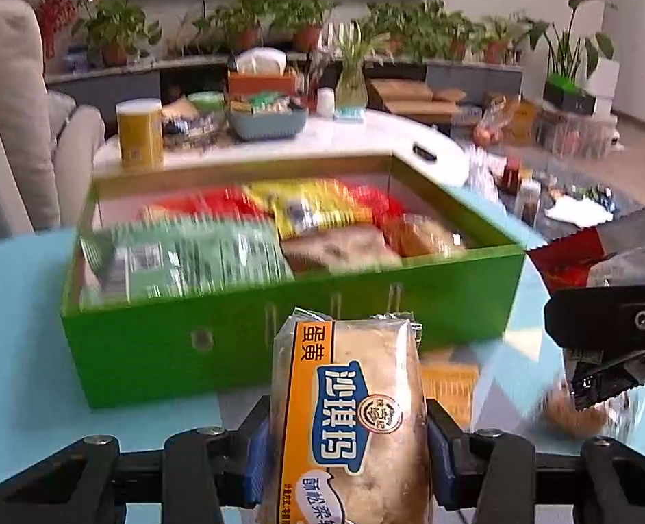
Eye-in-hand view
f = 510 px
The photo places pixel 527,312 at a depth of 0.37 m.
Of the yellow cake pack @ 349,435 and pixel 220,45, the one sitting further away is pixel 220,45.
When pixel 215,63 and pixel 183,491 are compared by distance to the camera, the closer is pixel 183,491.
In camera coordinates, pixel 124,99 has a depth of 2.16 m.
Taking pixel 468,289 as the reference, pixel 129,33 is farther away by 1.75 m.
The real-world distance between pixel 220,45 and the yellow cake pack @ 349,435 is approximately 2.49 m.
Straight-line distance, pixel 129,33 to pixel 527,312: 2.26 m.
